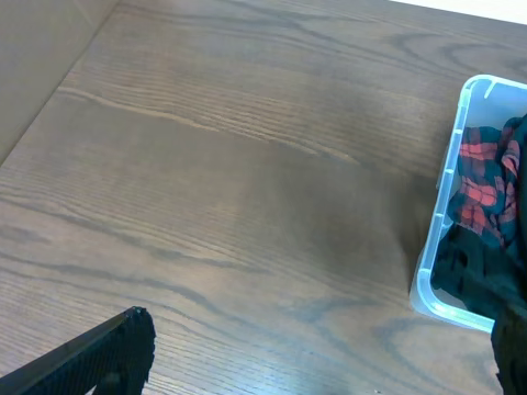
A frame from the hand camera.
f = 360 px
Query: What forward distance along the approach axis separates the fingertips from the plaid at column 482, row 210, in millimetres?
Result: Around 263 millimetres.
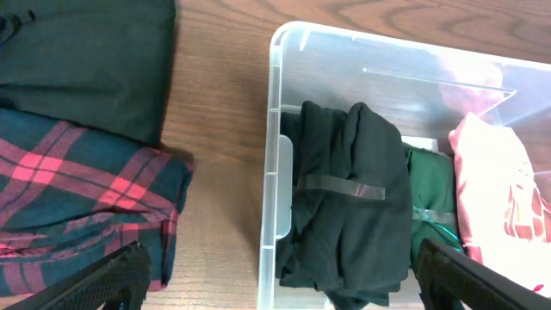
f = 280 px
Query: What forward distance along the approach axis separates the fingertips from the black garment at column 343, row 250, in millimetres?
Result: Around 104 millimetres.
